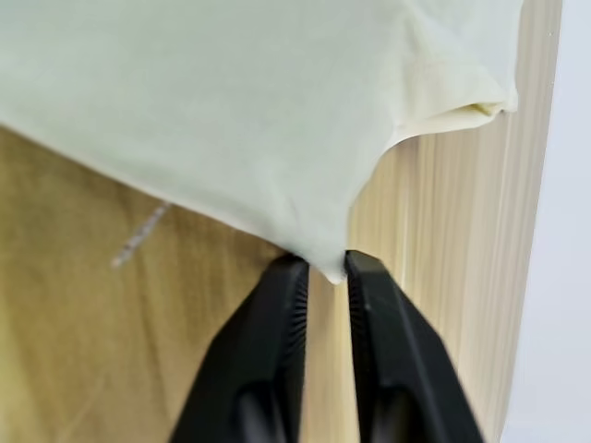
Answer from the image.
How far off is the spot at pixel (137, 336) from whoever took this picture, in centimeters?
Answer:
Around 7.2 cm
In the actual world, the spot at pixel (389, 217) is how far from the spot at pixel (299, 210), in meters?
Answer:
Around 0.076 m
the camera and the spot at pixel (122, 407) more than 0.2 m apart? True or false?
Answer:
False
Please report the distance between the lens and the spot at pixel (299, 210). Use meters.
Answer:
Around 0.086 m
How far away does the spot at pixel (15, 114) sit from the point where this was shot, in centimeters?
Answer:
Around 5.2 cm
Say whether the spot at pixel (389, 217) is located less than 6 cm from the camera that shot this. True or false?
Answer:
False
